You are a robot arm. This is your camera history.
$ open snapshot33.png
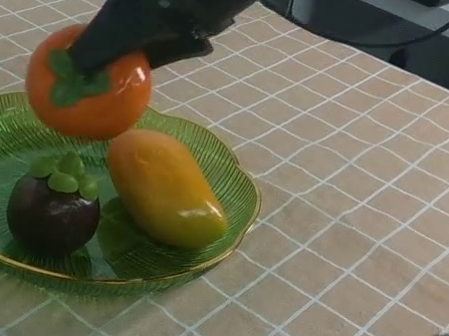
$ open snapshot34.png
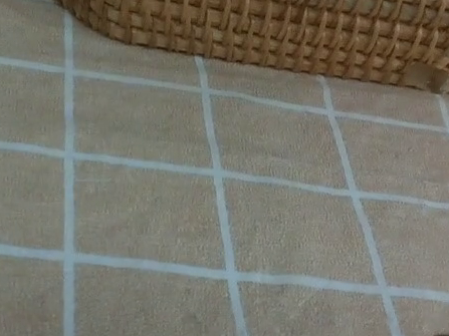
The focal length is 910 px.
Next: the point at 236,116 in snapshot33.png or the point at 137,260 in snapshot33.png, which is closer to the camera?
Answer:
point at 137,260 in snapshot33.png
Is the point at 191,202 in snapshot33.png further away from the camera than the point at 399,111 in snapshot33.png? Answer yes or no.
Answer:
No
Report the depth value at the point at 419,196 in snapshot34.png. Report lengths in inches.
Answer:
12
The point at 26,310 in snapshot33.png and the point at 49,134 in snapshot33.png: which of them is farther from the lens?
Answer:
point at 49,134 in snapshot33.png
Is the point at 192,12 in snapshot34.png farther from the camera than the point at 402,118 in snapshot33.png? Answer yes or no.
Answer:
No
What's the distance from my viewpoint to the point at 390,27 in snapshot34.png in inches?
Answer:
13
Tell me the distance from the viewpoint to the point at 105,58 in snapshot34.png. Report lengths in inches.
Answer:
12
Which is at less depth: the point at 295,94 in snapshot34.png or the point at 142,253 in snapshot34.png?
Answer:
point at 142,253 in snapshot34.png
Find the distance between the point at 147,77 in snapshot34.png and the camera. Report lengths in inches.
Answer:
12
